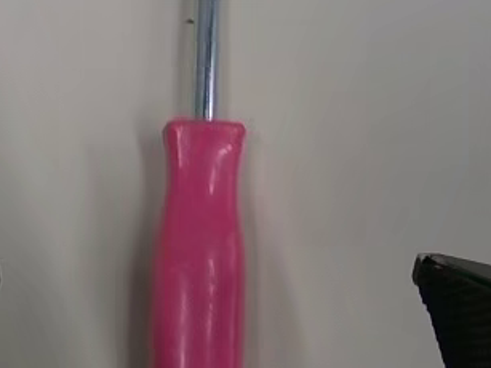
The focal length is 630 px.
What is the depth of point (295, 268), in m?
0.15
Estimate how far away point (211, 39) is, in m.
0.15
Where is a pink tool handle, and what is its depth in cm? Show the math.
Position in the image: (199, 256)
Opposite edges: (153, 321), (242, 325)
Span in pixels = sqrt((242 - 153)^2 + (325 - 321)^2) = 89 px
Actual span ≈ 2.0 cm
Depth = focal length * actual span / span in pixels = 630 * 2.0 / 89 = 14.2 cm
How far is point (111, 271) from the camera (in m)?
0.15
